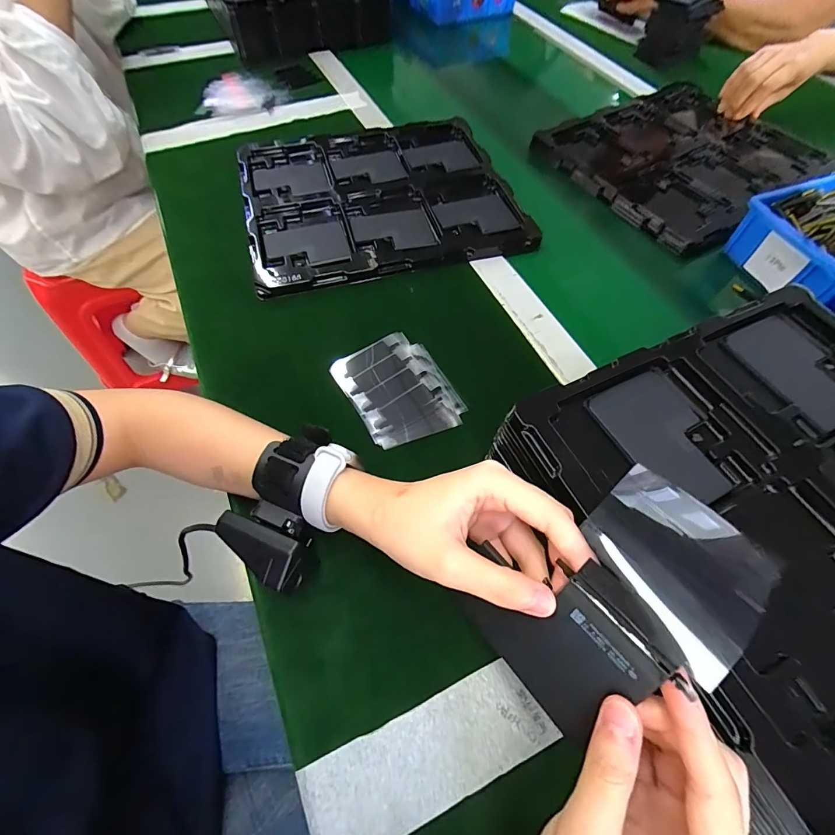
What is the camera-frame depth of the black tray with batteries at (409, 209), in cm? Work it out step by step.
Edge pixels: (251, 270), (535, 222)
True span across the view: about 36.4 cm
Span in pixels = sqrt((535 - 251)^2 + (270 - 222)^2) = 288 px
Focal length: about 400 px
Depth = focal length * true span / span in pixels = 400 * 36.4 / 288 = 50.6 cm
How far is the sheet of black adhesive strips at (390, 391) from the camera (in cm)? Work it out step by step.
Edge pixels: (371, 343), (430, 435)
True span across the view: about 10.1 cm
Span in pixels = sqrt((430 - 371)^2 + (435 - 343)^2) = 109 px
Depth = focal length * true span / span in pixels = 400 * 10.1 / 109 = 37.1 cm
